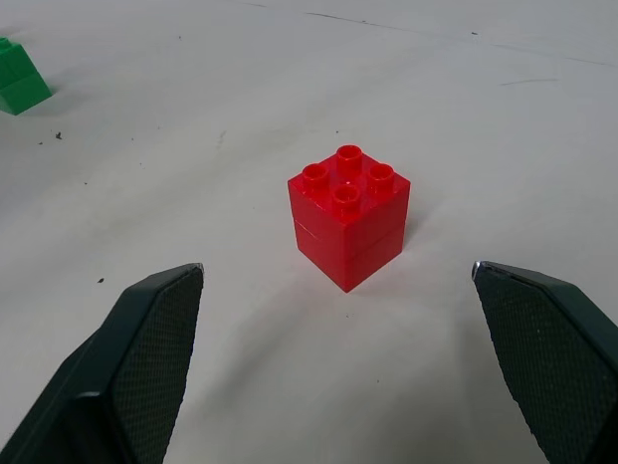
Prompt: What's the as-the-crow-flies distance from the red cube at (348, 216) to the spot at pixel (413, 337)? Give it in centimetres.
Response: 5 cm

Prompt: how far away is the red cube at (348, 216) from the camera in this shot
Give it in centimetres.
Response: 13 cm

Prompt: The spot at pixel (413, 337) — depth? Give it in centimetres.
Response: 13 cm

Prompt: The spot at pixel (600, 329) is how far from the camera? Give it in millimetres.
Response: 66 mm

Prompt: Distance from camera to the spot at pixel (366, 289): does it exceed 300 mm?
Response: no

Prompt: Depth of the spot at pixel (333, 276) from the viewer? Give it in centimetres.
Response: 15 cm

